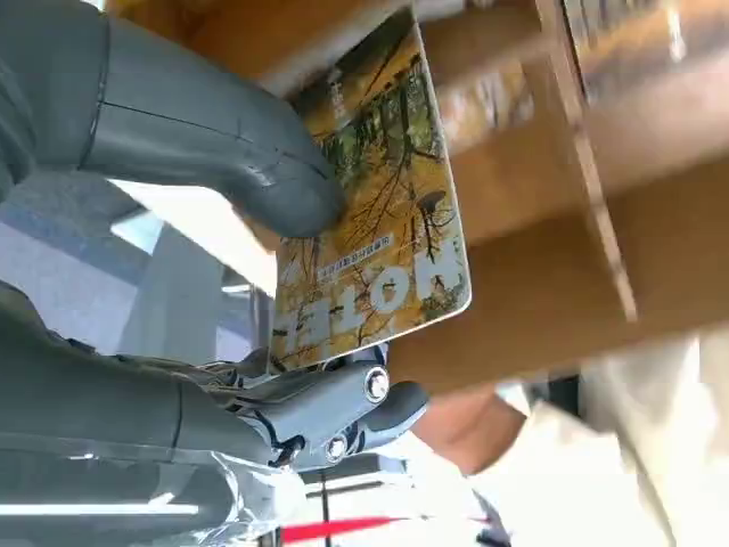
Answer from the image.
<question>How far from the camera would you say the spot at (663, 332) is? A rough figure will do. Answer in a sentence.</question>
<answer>The spot at (663, 332) lies at roughly 17 centimeters from the camera.</answer>
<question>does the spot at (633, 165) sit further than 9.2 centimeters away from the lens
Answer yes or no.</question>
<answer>Yes.</answer>
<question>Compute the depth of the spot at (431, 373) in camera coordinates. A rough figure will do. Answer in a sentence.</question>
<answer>The range from the camera to the spot at (431, 373) is 20 centimeters.</answer>
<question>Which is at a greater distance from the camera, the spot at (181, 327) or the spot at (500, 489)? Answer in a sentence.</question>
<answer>From the camera's viewpoint, the farther of the spot at (181, 327) and the spot at (500, 489) is the spot at (181, 327).</answer>
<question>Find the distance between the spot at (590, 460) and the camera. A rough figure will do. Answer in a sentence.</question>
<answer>From the lens, the spot at (590, 460) is about 54 centimeters away.</answer>
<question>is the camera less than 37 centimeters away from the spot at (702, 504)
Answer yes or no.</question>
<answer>No.</answer>
